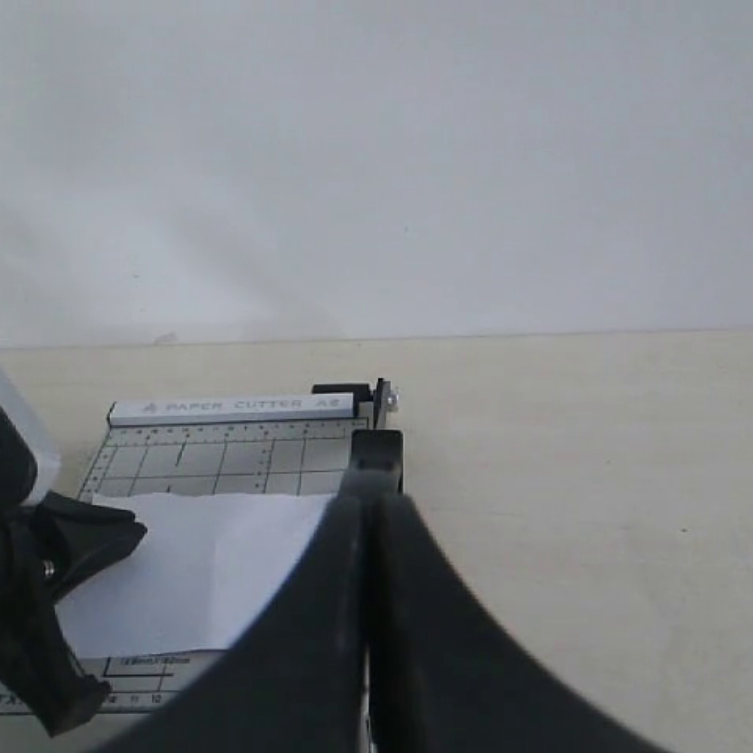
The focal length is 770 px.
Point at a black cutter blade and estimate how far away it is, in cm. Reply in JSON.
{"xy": [380, 410], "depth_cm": 50.8}
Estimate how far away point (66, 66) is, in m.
0.55
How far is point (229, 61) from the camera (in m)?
0.54
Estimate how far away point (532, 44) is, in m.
0.52
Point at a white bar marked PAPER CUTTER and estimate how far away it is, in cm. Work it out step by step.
Position in the image: (234, 408)
Edges: (108, 414), (353, 405)
Size in pixels = sqrt((353 - 108)^2 + (414 - 405)^2) = 245 px
Physical size: about 16.1 cm
Depth = focal length * physical size / size in pixels = 770 * 16.1 / 245 = 50.6 cm
